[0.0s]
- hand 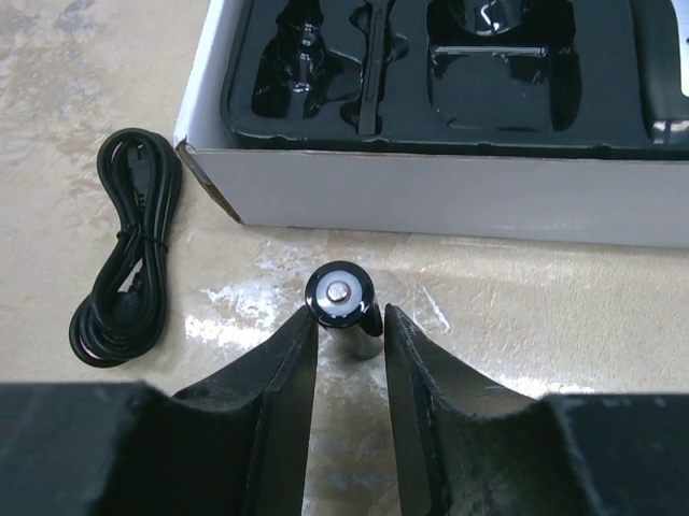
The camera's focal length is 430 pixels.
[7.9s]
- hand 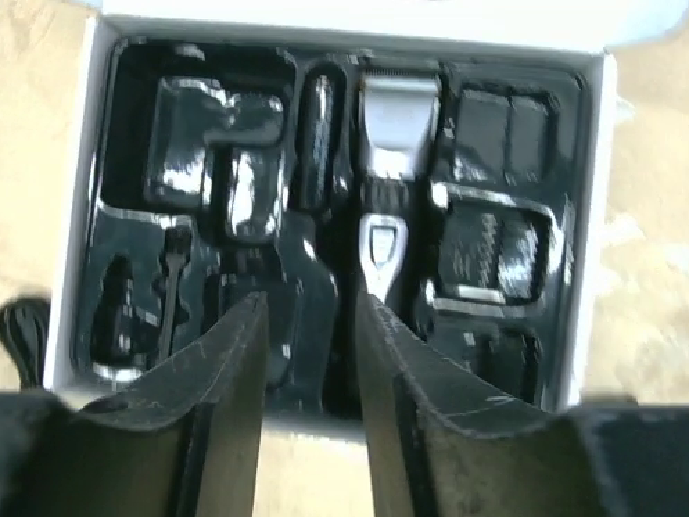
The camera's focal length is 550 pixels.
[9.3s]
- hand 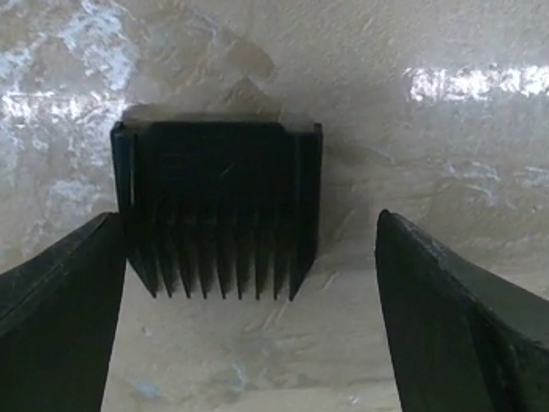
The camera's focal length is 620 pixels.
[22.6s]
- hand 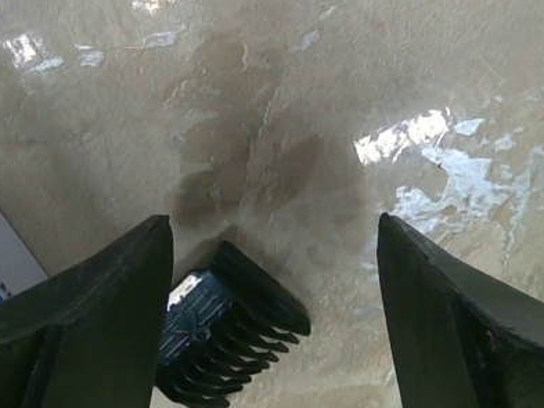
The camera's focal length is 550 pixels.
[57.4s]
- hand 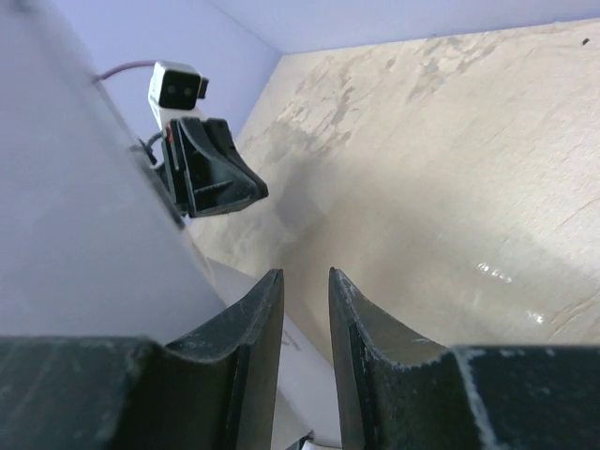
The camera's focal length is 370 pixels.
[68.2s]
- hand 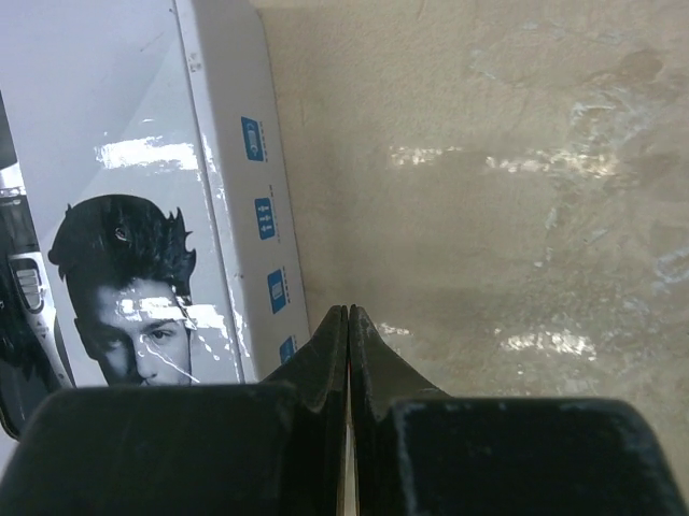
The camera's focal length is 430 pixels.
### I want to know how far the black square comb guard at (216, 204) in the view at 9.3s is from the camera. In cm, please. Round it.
15 centimetres.

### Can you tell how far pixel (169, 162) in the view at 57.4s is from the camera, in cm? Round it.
37 centimetres.

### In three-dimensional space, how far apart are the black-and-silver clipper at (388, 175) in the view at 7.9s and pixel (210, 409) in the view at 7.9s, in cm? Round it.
23 centimetres.

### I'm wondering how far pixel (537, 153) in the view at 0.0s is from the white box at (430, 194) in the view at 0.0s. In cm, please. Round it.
4 centimetres.

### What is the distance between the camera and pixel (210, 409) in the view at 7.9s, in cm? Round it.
7 centimetres.

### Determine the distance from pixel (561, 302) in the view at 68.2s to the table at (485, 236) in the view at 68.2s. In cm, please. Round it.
4 centimetres.

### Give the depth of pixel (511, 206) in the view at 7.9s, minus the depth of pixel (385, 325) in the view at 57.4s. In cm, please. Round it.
19 centimetres.

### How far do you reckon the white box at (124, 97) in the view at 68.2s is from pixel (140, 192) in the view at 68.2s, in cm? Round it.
3 centimetres.

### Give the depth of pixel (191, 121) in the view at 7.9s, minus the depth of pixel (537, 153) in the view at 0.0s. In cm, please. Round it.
17 centimetres.

